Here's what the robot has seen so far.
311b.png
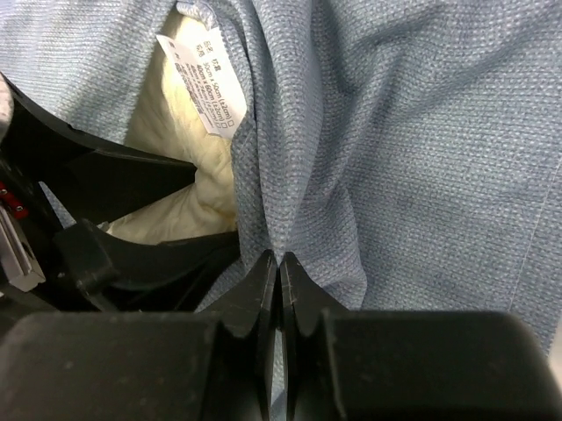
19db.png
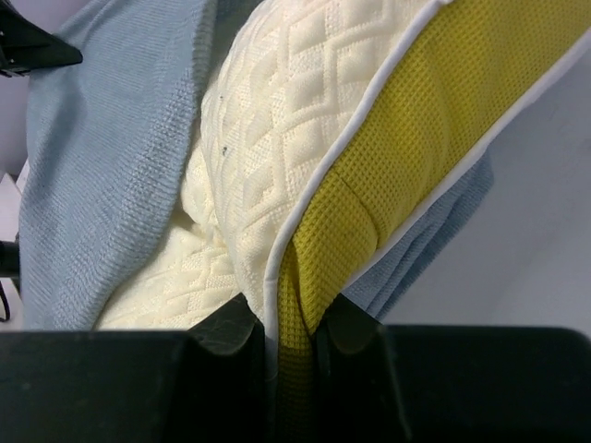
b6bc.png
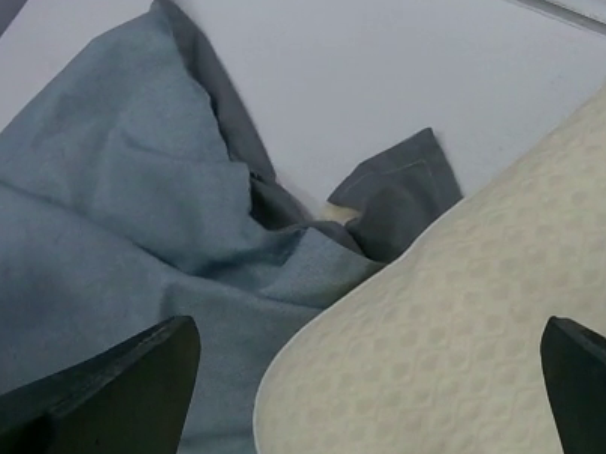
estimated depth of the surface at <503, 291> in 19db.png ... 26.6 cm
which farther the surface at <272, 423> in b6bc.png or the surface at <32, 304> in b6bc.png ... the surface at <32, 304> in b6bc.png
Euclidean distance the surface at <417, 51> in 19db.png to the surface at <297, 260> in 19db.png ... 6.1 cm
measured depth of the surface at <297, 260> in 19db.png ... 8.7 cm
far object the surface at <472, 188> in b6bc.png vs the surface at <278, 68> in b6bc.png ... the surface at <278, 68> in b6bc.png
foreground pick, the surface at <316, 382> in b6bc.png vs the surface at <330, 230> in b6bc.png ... the surface at <316, 382> in b6bc.png
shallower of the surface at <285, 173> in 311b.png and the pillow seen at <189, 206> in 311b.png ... the surface at <285, 173> in 311b.png
